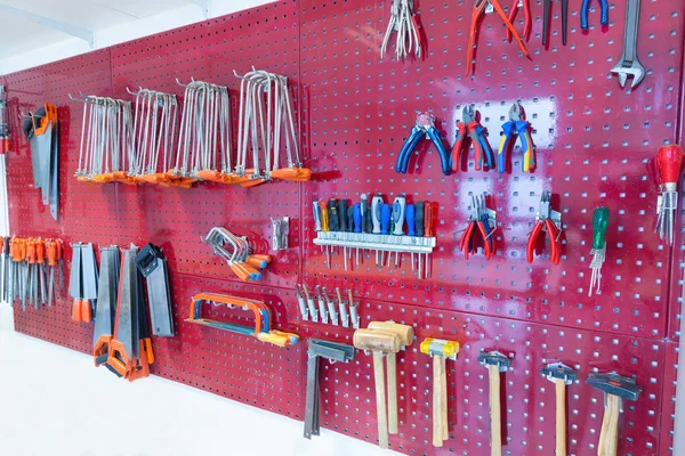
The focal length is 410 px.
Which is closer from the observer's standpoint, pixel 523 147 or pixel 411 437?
pixel 523 147

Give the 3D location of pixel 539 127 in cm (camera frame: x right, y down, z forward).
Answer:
(56, -29, 117)

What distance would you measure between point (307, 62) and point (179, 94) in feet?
2.25

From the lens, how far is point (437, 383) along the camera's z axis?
1313 mm

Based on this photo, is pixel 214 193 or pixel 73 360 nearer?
pixel 214 193

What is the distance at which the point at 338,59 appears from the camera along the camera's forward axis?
57.6 inches

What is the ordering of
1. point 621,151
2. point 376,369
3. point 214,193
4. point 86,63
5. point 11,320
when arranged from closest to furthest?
point 621,151
point 376,369
point 214,193
point 86,63
point 11,320

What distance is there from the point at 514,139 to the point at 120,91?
1.85m

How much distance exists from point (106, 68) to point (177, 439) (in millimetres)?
1798

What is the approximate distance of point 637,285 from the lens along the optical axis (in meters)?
1.09

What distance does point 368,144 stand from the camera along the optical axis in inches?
56.2

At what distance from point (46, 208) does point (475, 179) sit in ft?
7.91

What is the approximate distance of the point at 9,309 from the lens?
2727 mm

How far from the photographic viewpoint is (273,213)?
1629 mm

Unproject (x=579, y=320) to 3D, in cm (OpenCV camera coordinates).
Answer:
(67, 26, 116)

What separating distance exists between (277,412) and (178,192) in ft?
3.49

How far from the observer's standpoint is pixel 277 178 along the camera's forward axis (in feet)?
5.12

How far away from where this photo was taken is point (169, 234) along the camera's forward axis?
1939 millimetres

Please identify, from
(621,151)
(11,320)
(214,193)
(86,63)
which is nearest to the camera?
(621,151)

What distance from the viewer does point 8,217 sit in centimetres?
262

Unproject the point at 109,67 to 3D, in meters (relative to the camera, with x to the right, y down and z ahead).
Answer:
(-1.17, -0.80, 2.07)

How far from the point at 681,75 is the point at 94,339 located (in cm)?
252

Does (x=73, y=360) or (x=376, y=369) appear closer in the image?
(x=376, y=369)
